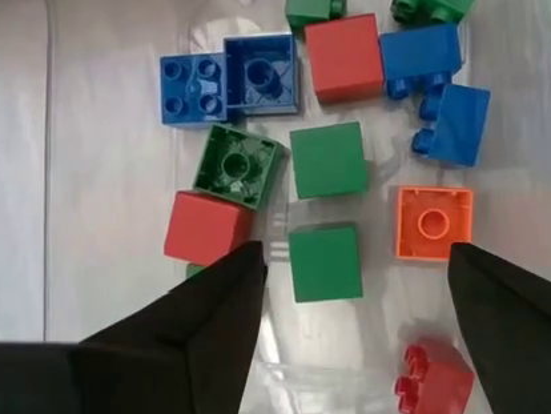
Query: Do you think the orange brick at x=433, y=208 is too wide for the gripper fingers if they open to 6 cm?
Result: No.
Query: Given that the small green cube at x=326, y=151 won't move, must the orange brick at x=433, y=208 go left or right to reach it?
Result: Left.
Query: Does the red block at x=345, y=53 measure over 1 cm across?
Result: Yes.
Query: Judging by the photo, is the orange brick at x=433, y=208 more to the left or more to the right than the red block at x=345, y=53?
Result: Right.
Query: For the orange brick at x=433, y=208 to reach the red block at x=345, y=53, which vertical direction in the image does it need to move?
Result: Up.
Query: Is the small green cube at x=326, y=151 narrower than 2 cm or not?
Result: No.
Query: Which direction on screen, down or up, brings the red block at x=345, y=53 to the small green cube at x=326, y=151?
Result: Down.
